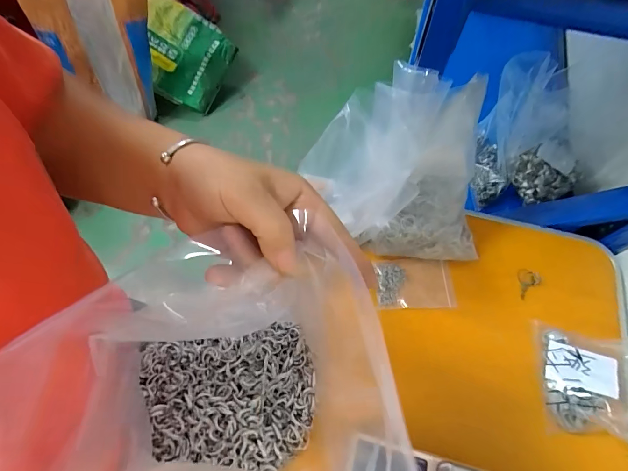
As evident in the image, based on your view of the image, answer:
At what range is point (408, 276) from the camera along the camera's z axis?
540 millimetres

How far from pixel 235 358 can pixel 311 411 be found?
0.120 metres

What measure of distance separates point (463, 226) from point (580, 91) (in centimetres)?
35.1

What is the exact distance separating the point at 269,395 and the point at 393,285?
9.43 inches

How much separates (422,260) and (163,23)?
6.973ft

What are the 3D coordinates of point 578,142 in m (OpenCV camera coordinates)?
(0.504, -0.177, 0.652)

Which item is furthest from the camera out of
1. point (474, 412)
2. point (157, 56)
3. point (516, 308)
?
point (157, 56)

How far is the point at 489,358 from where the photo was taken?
49.2 cm

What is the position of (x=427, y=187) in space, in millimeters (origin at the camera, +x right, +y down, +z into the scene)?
(160, -68, 484)

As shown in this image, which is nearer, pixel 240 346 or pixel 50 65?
pixel 50 65

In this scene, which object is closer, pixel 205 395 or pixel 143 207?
pixel 143 207

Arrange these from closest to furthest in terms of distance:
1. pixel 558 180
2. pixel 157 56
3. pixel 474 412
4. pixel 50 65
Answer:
pixel 50 65
pixel 474 412
pixel 558 180
pixel 157 56

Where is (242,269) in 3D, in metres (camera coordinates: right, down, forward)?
(-0.042, 0.020, 0.200)

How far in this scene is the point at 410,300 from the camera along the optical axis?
1.763 feet

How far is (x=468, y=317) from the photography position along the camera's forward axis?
1.698 feet

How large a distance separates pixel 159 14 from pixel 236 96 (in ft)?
1.985

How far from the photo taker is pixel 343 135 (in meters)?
0.459

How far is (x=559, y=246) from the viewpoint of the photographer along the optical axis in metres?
0.543

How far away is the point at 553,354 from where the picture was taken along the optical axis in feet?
1.531

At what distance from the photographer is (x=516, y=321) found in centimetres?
50.8

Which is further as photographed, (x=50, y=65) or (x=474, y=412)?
(x=474, y=412)

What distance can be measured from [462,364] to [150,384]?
41.9 cm

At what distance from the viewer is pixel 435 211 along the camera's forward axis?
49.1 cm
